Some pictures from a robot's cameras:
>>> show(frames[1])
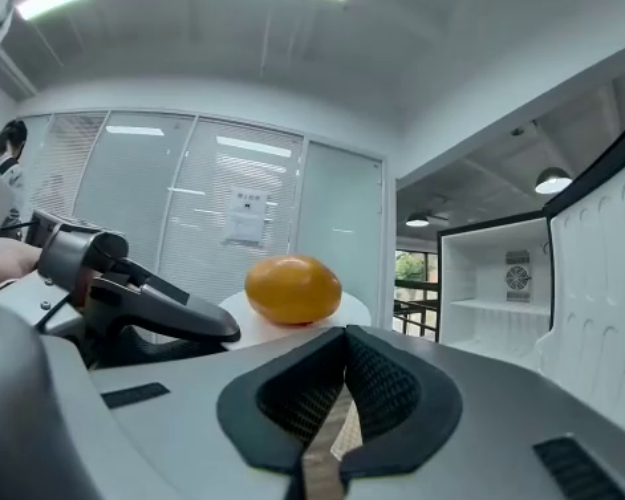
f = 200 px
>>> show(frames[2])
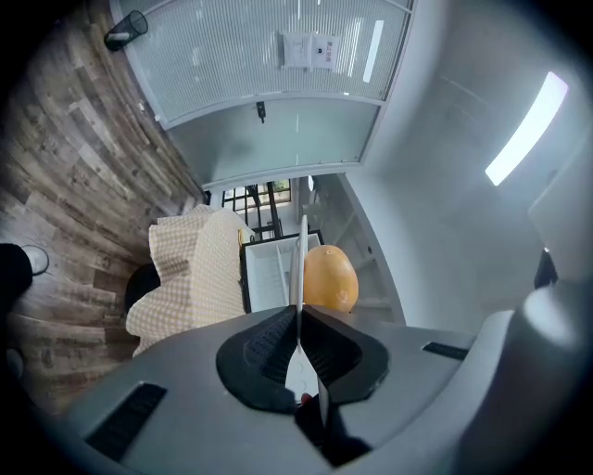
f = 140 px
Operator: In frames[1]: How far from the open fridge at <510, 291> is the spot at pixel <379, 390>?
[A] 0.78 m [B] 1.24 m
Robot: A
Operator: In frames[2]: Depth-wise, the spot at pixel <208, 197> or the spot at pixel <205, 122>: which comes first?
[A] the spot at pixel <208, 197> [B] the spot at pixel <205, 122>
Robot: B
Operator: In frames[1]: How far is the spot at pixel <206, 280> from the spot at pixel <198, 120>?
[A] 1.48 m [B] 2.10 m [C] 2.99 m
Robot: A
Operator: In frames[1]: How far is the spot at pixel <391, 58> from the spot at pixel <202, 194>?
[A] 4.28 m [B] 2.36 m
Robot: B
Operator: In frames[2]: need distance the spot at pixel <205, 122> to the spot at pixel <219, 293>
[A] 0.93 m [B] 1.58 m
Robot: B
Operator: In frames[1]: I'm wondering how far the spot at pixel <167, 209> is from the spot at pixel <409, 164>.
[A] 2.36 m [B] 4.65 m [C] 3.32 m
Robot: A
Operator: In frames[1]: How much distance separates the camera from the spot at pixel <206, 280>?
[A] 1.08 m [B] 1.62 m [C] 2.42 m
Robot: B
